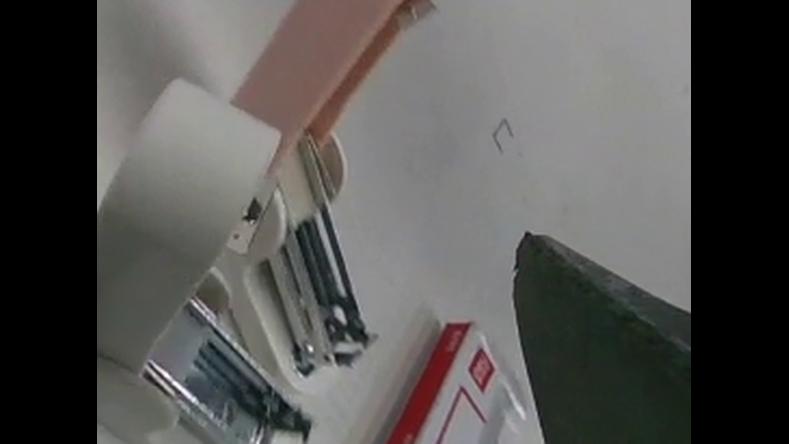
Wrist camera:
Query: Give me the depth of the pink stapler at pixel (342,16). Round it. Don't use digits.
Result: fourteen centimetres
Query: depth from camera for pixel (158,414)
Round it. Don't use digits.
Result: fifteen centimetres
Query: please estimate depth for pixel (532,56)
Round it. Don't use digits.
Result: thirty-four centimetres
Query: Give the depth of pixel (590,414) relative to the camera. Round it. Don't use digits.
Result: twelve centimetres
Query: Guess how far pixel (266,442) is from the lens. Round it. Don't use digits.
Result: seventeen centimetres
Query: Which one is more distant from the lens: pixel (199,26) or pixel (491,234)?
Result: pixel (491,234)
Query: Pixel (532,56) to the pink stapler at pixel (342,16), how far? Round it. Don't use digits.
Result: twenty-one centimetres
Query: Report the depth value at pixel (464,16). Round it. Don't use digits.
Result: thirty centimetres
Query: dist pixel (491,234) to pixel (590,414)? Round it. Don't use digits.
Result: eighteen centimetres
